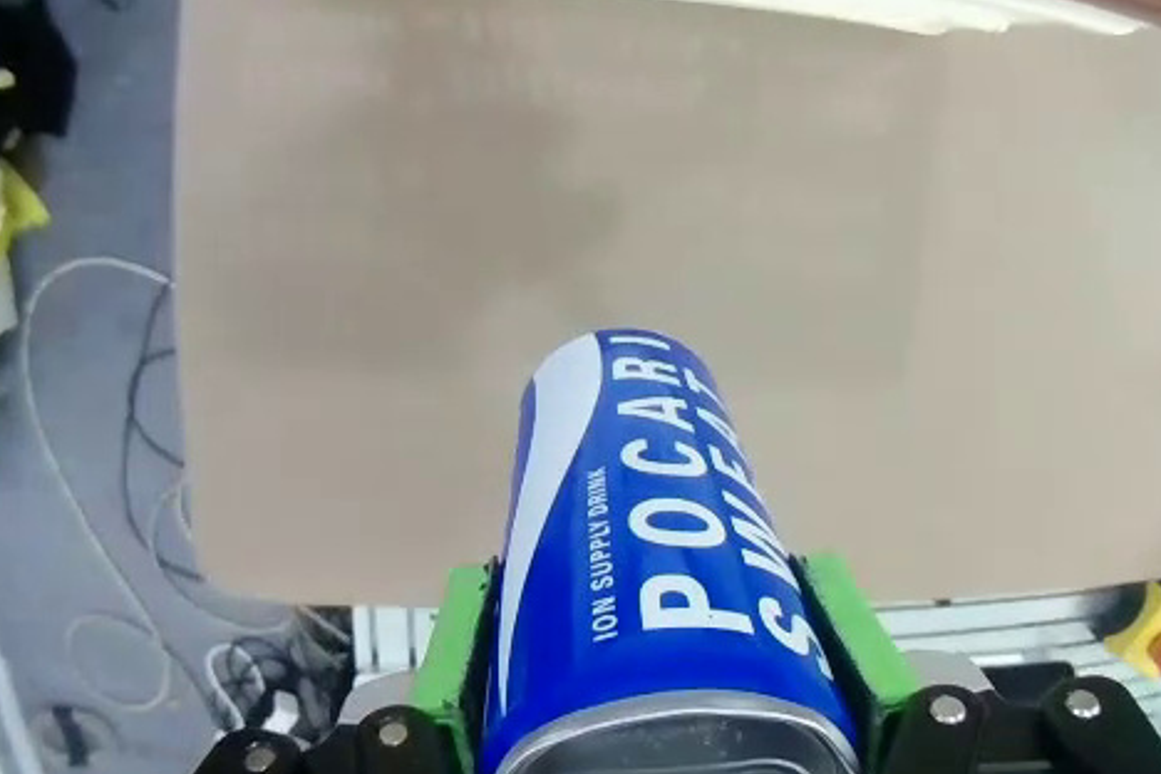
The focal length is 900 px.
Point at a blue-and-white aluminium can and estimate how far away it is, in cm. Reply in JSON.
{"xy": [666, 735], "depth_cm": 10.3}
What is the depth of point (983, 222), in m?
0.480
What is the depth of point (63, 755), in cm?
152.4
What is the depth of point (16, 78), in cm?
114.0
